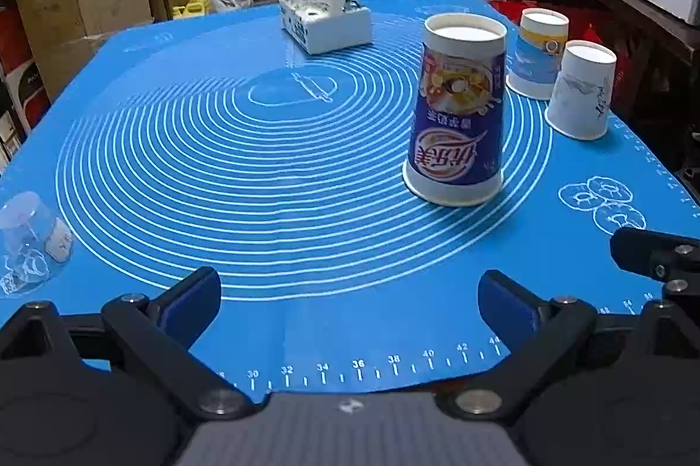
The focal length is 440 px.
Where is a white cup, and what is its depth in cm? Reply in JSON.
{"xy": [578, 110], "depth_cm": 36.6}
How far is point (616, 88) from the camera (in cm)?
87.6
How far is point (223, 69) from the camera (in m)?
0.530
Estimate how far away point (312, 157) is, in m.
0.373
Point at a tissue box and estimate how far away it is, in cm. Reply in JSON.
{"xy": [320, 31], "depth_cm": 52.6}
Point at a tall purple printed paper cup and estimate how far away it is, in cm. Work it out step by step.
Position in the image: (454, 158)
Opposite edges: (451, 206), (457, 13)
Size in pixels = √((457 - 451)² + (206 - 13)²) = 193 px
True size ≈ 13.8 cm
Distance from the camera = focal length × true size / size in pixels = 440 × 13.8 / 193 = 31.5 cm
